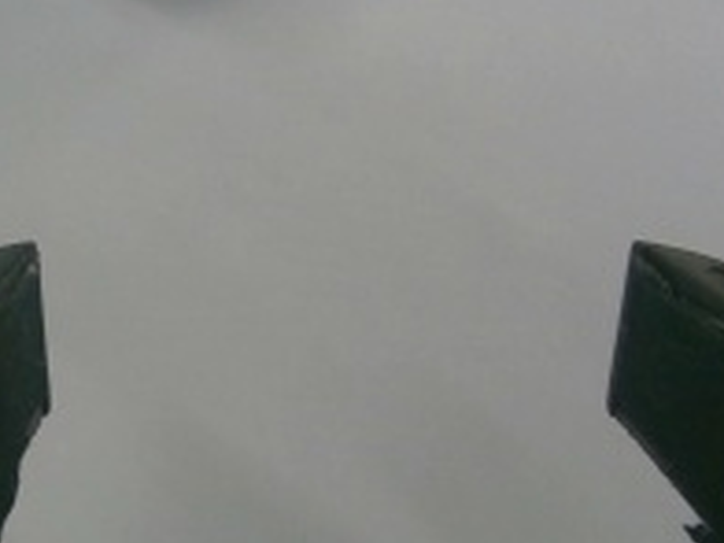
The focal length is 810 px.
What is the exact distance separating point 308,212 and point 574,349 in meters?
0.076

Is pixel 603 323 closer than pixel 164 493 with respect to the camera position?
No

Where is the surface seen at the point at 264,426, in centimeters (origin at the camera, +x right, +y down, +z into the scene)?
(-2.3, 3.6, 18.7)

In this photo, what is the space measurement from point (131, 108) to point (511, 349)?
0.125 meters

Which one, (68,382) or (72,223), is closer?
(68,382)

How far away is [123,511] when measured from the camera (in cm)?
17.5

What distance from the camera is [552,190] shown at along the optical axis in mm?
229

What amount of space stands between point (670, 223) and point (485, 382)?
0.236 ft

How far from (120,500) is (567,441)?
103mm

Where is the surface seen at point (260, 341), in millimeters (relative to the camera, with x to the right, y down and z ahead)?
(-25, 17, 197)

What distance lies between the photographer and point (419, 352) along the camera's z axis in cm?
20.1

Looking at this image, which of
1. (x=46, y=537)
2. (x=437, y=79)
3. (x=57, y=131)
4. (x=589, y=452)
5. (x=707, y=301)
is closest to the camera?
(x=707, y=301)

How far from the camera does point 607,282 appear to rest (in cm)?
21.6

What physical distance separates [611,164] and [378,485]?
0.114 m

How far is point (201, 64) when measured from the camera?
23.7 cm

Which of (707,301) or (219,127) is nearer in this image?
(707,301)

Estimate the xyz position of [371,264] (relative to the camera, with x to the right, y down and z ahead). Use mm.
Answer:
(2, -2, 211)

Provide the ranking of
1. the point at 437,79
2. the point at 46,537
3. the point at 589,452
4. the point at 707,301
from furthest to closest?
the point at 437,79, the point at 589,452, the point at 46,537, the point at 707,301

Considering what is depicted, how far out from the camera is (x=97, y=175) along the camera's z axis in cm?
21.5

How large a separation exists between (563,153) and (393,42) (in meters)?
0.061

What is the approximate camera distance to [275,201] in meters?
0.217

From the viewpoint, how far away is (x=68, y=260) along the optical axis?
0.202 metres

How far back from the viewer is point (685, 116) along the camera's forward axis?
9.69 inches
